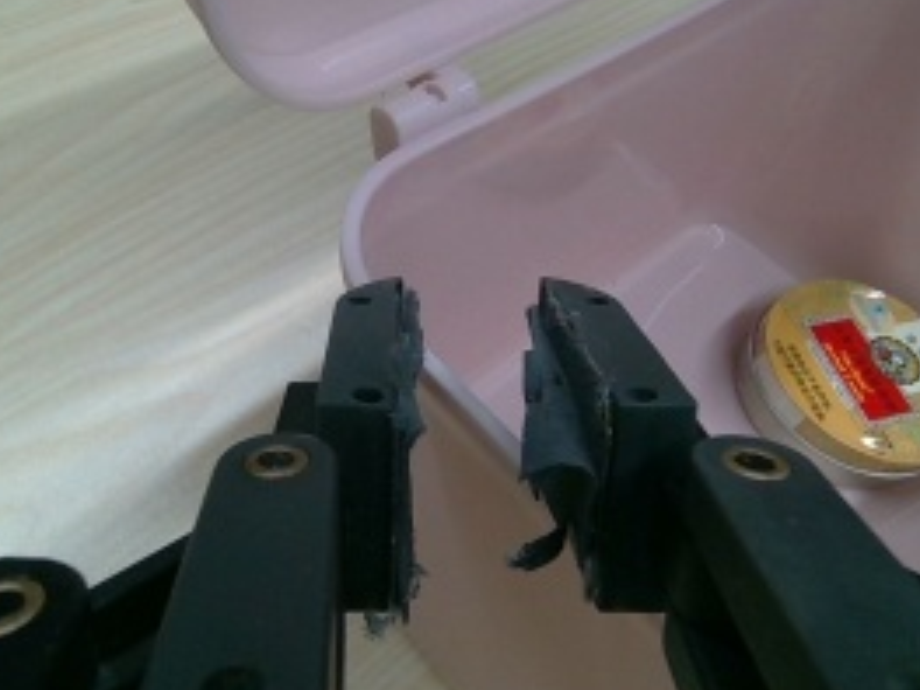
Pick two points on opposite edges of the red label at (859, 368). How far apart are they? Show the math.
Physical size ≈ 3.4 cm
Edge pixels: (829, 323), (889, 414)
Size in pixels = √((889 - 829)² + (414 - 323)²) = 109 px
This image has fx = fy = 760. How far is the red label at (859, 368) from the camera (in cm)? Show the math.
Distance from the camera = focal length × physical size / size in pixels = 760 × 3.4 / 109 = 23.7 cm
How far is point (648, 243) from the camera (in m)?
0.281
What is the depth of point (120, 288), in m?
0.258
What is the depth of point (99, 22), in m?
0.336
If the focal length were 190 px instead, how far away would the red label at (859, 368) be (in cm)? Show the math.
Distance from the camera = focal length × physical size / size in pixels = 190 × 3.4 / 109 = 5.9 cm
